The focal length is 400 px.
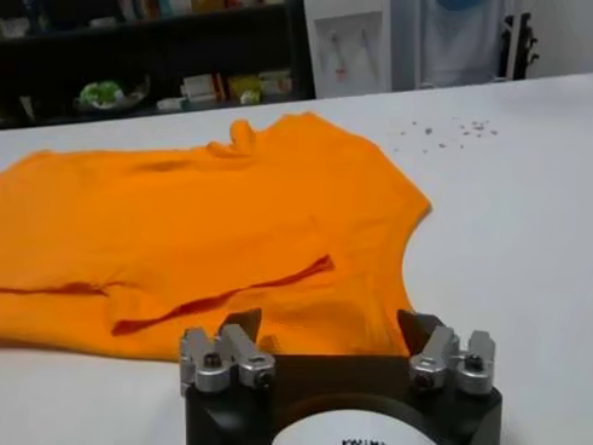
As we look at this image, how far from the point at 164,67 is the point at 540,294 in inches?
82.44

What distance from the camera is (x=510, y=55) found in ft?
4.604

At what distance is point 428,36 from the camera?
1.705m

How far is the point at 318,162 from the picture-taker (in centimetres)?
42.6

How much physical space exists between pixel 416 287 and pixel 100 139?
54.6 centimetres

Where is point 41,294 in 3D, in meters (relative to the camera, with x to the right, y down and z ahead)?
(-0.199, 0.056, 0.314)

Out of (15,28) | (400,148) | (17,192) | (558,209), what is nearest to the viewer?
(558,209)

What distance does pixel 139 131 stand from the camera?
0.620 m

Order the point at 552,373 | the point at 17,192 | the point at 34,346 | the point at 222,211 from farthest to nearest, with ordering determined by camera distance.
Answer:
the point at 17,192
the point at 222,211
the point at 34,346
the point at 552,373

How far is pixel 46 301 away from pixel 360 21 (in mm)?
1392

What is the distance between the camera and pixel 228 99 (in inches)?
73.37

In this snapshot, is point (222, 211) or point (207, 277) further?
point (222, 211)

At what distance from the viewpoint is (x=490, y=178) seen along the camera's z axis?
351 millimetres

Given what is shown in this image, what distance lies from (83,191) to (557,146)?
20.04 inches

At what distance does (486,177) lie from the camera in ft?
1.161

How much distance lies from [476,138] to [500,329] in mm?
263

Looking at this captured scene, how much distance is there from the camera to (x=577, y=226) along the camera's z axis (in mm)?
280

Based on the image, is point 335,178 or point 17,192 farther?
point 17,192

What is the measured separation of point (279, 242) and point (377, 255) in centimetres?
7.9

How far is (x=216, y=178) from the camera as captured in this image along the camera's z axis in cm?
43.8

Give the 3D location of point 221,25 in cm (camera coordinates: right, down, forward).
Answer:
(-34.4, -90.2, 182.8)

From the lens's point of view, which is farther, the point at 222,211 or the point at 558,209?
the point at 222,211

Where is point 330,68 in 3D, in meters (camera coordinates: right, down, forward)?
(0.130, -0.589, 1.510)
